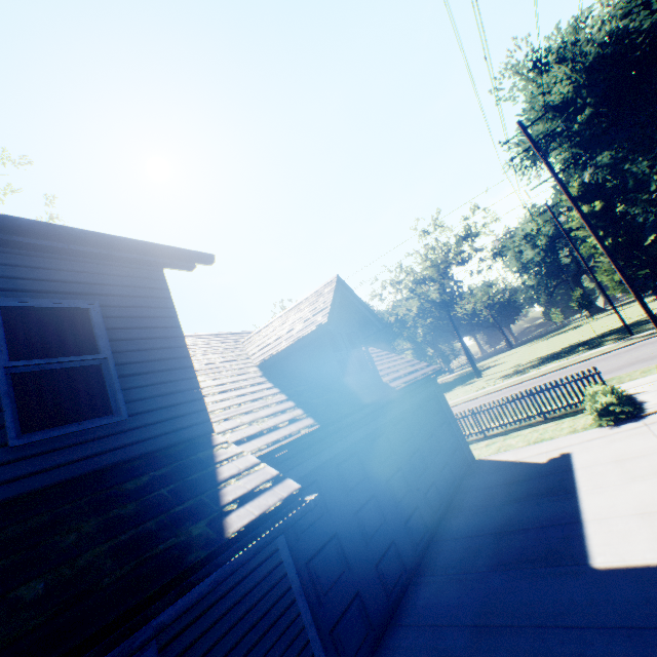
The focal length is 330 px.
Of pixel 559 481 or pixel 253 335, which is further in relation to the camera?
pixel 253 335

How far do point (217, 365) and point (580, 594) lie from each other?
314 inches

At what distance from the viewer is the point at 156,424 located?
4.15 m

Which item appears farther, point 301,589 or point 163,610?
point 301,589

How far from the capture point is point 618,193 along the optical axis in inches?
1908

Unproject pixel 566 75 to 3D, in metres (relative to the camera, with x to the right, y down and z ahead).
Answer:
(23.17, -24.67, 32.03)

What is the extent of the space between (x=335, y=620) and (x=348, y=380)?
4710 mm

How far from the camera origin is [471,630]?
15.6ft

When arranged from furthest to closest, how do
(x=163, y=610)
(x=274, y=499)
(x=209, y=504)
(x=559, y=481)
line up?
1. (x=559, y=481)
2. (x=274, y=499)
3. (x=209, y=504)
4. (x=163, y=610)

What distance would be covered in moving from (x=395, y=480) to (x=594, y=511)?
376 cm

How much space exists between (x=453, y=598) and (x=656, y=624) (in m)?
2.69

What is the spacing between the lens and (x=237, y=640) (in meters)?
3.75

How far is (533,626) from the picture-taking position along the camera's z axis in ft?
14.5

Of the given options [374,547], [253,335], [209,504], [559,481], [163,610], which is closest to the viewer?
[163,610]

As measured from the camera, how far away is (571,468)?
827cm

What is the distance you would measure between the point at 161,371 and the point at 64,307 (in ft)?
4.41

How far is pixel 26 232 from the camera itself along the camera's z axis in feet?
12.1

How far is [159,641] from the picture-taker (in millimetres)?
3242

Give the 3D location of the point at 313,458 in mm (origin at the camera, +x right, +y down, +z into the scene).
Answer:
(-269, 2349, 5941)

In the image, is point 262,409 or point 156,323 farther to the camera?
point 262,409

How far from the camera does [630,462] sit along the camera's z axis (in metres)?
7.38

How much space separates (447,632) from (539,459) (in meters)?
6.51

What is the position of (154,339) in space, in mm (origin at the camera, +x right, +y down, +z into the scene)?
(-2466, 153, 4656)
